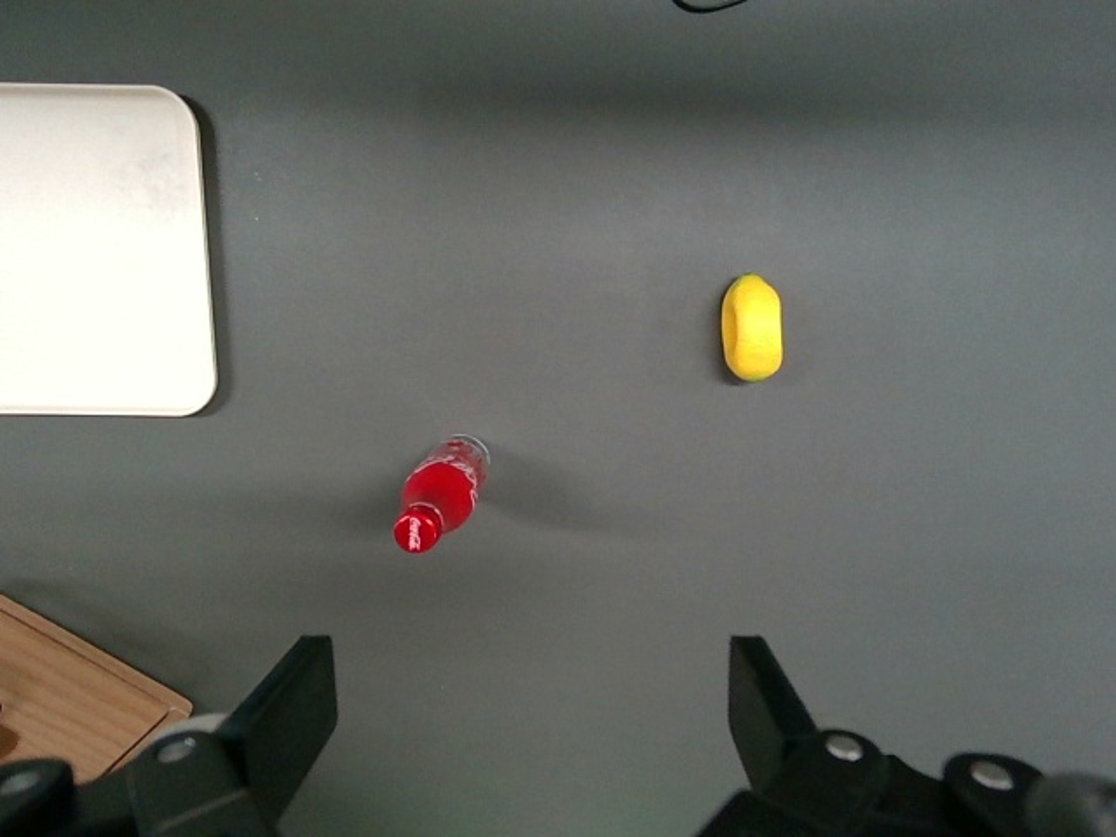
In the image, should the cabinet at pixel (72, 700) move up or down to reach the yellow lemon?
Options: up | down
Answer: up
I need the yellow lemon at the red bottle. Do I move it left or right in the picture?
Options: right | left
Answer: left
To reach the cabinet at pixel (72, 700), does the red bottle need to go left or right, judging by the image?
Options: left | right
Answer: left
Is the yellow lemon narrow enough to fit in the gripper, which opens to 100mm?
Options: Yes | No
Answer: Yes
